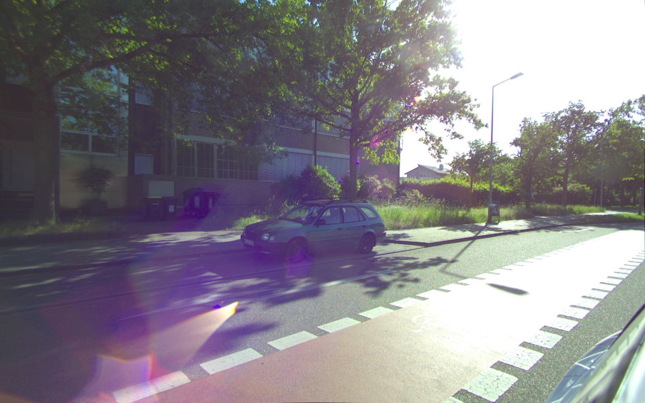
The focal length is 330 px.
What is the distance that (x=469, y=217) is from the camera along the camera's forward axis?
63.0 feet

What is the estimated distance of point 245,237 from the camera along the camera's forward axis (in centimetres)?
808

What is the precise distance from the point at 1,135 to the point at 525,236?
22895mm

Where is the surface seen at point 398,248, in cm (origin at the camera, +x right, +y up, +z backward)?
(246, -147, -1014)

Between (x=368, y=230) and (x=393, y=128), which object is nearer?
(x=368, y=230)

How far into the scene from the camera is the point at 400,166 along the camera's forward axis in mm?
32412

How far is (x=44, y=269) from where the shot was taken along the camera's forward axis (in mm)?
6210

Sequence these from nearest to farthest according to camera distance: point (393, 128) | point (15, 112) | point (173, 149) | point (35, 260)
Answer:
point (35, 260) < point (15, 112) < point (393, 128) < point (173, 149)

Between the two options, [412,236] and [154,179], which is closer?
[412,236]

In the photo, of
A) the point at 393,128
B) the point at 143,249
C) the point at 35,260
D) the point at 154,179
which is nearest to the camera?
the point at 35,260

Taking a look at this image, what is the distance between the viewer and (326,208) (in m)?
8.56

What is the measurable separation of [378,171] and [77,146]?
72.7 feet

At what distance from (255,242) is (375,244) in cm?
442

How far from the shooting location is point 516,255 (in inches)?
358

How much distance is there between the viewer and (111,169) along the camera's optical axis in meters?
14.7

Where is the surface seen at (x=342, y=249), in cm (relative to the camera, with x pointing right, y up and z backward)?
(71, -143, -965)

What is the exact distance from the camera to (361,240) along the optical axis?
917 centimetres

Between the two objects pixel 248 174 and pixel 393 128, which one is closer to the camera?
pixel 393 128

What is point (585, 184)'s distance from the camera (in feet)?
181

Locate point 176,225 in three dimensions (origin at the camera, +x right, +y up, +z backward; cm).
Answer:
(-536, -103, -1260)

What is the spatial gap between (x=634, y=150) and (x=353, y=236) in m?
33.9

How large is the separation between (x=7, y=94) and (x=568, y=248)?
19.7 m

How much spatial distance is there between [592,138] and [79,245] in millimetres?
45570
